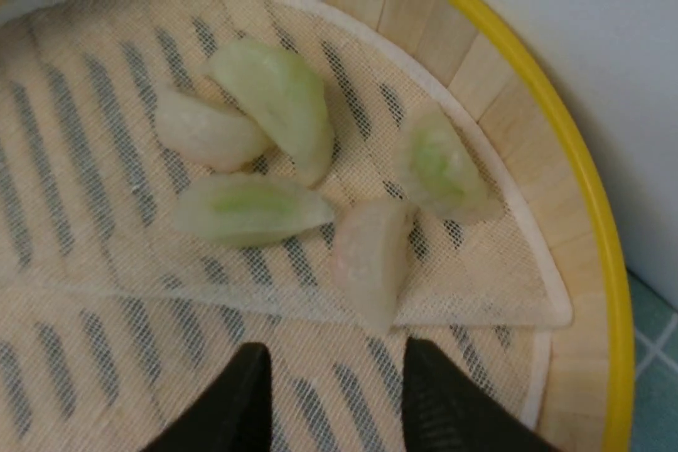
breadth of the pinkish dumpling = 2.8 cm.
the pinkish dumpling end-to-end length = 4.6 cm.
